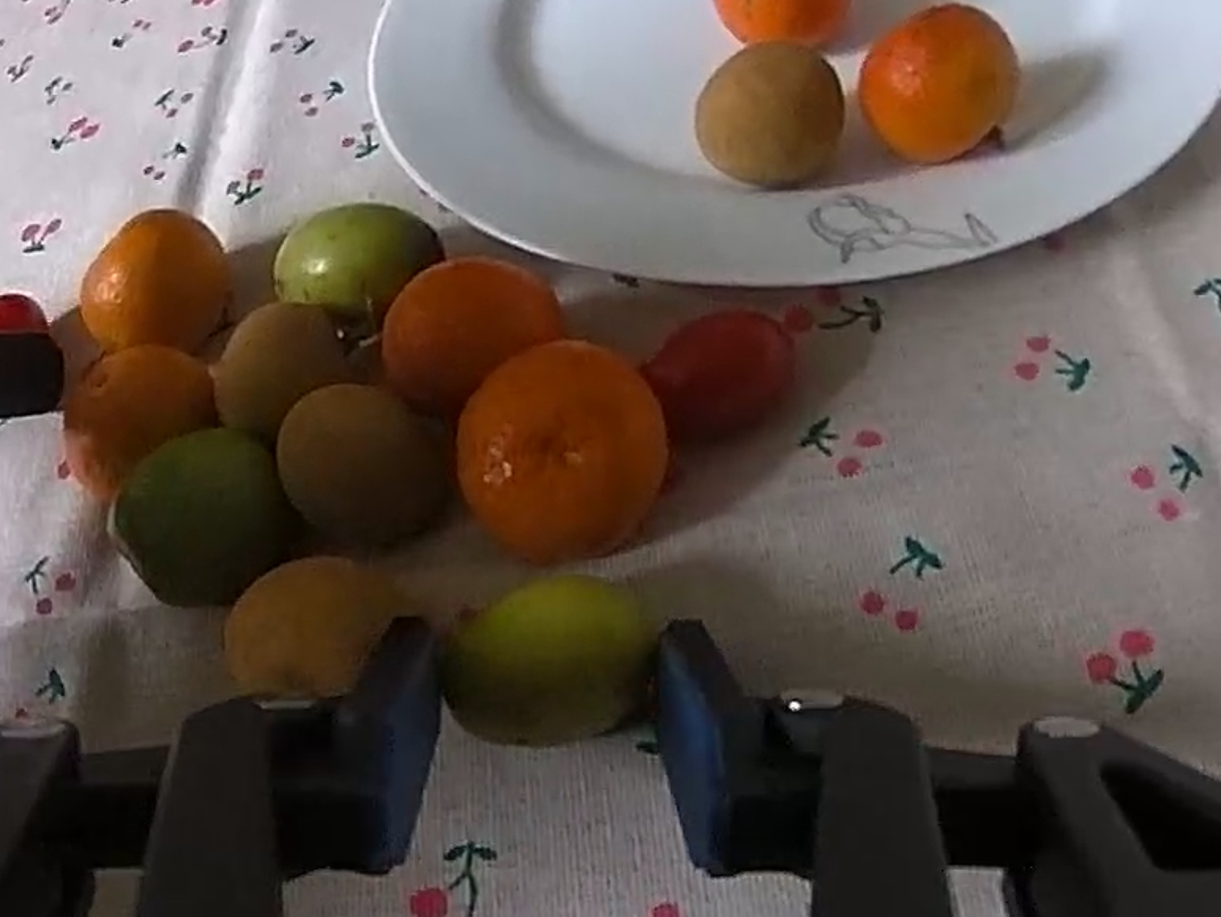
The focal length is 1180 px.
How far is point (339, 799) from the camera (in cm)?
9.3
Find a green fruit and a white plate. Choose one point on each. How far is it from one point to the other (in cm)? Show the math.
Green fruit: pixel (552, 660), depth: about 14.7 cm
White plate: pixel (552, 40), depth: about 27.7 cm
Difference across the image: about 11.7 cm
Depth difference = 27.7 - 14.7 = 13.0 cm
Total distance = sqrt(difference across the image^2 + depth difference^2) = sqrt(11.7^2 + 13.0^2) = 17.5 cm
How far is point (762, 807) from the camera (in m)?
0.093
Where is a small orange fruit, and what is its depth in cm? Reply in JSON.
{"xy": [937, 82], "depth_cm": 20.0}
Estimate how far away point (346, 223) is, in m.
0.226
